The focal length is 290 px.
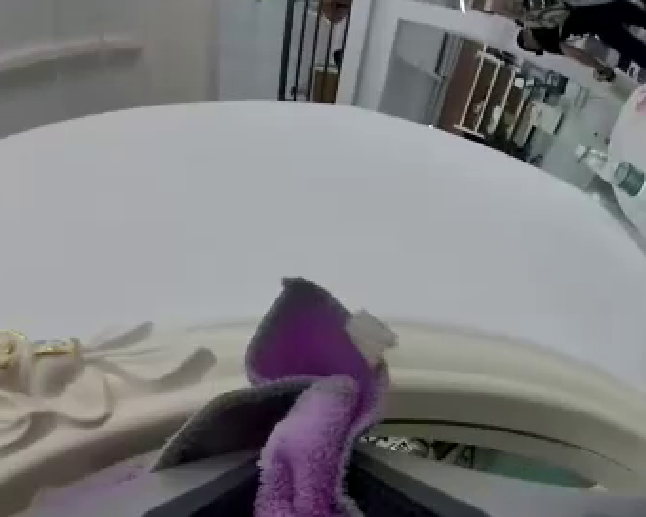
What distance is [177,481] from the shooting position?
0.062 meters

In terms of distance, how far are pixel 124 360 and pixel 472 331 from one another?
0.175 metres

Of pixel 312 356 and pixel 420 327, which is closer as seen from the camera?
pixel 312 356

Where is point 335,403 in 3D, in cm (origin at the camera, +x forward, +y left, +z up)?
(8.9, -0.5, -4.9)

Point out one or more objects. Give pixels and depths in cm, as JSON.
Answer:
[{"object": "purple cloth", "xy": [310, 493], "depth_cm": 6.7}]

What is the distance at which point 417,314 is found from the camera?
15.3 cm

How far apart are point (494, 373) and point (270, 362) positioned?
0.370ft

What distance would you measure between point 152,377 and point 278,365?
0.167ft

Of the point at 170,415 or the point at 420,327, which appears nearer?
the point at 170,415

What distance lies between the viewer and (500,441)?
0.446 ft

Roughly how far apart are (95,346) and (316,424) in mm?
97

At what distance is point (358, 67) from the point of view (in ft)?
8.971

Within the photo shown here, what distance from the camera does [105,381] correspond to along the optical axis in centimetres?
8.8

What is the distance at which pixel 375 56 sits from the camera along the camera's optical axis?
2689mm

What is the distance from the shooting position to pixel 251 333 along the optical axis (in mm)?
123

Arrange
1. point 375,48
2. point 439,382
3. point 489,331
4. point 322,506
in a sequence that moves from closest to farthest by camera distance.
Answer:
point 322,506 < point 439,382 < point 489,331 < point 375,48

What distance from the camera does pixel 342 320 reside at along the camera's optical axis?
112mm

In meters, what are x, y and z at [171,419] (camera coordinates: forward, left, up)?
(0.089, 0.057, -0.059)
